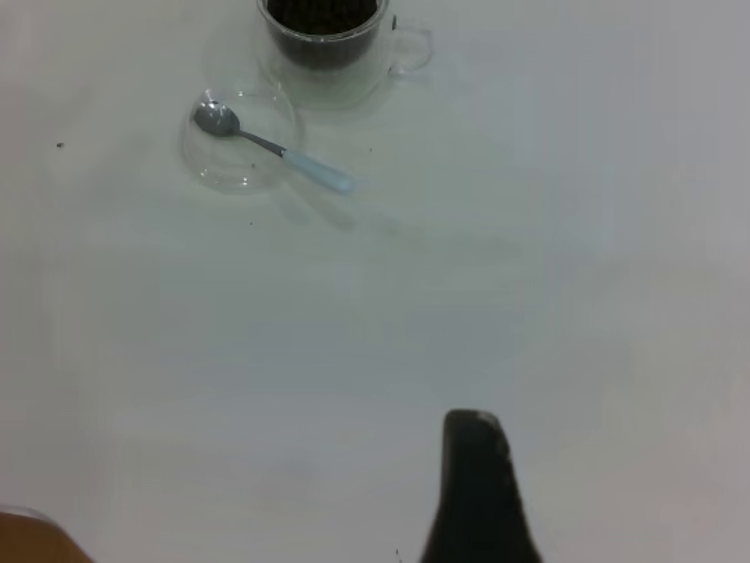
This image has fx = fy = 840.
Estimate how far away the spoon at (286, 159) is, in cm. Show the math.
Actual size: about 12.4 cm
Edges: (197, 108), (346, 193)
Size in pixels = sqrt((346 - 197)^2 + (193 - 108)^2) = 172 px
Distance = focal length * actual size / size in pixels = 840 * 12.4 / 172 = 60.6 cm
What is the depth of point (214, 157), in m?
0.576
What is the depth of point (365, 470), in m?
0.465
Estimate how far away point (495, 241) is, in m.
0.544
